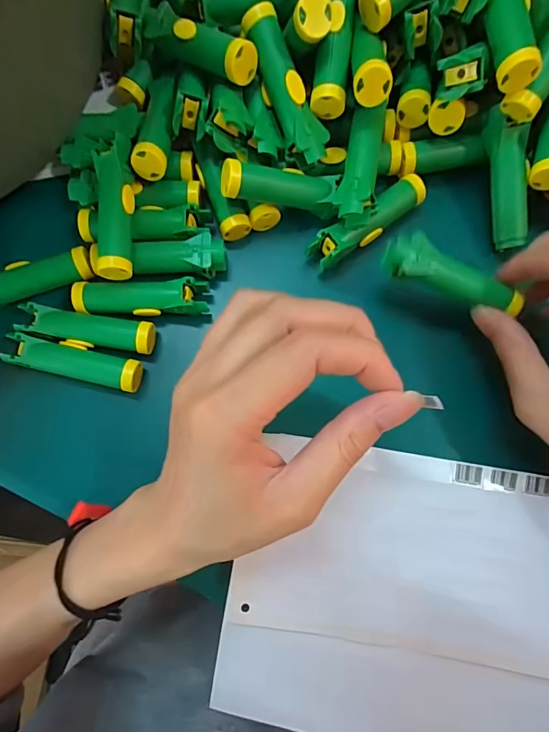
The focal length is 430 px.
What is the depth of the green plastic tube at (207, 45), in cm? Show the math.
Edges: (143, 22), (256, 72)
Real span: about 7.0 cm
Apparent span = sqrt((256 - 143)^2 + (72 - 22)^2) = 124 px
Distance = focal length * real span / apparent span = 430 * 7.0 / 124 = 24.3 cm
